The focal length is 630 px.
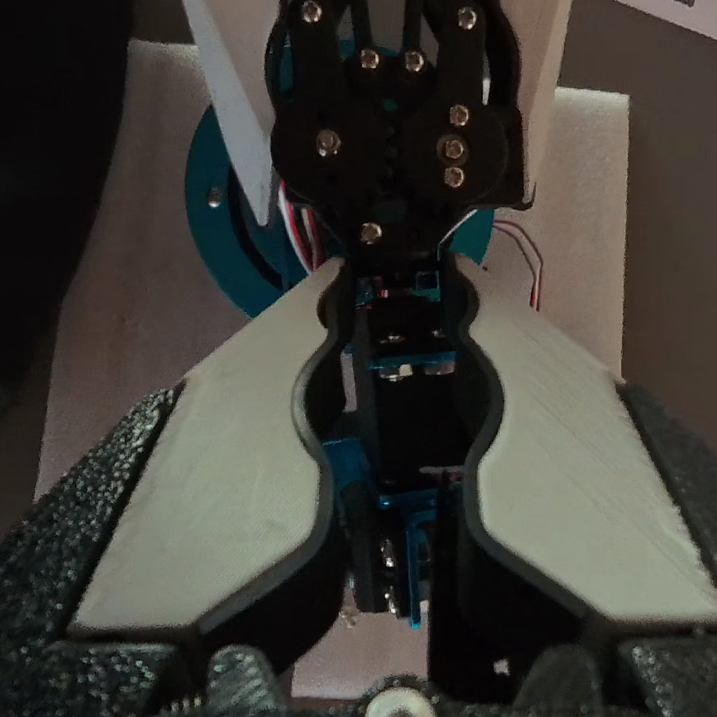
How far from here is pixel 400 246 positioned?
142mm

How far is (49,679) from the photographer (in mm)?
63

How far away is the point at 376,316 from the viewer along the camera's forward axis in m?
0.139

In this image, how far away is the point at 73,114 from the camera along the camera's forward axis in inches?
11.27

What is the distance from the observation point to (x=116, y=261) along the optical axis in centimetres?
31.9

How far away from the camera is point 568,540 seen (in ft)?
0.232

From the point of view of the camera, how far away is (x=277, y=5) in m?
0.137

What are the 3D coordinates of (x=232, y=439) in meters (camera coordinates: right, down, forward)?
(-0.016, 0.010, 0.087)

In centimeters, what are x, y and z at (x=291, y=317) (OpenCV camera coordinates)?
(-1.1, -0.8, 11.1)

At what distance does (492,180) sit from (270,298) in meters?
0.125

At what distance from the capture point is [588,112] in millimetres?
328

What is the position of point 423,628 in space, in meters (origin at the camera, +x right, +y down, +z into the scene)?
(0.033, 0.129, 0.312)

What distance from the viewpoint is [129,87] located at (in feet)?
1.057
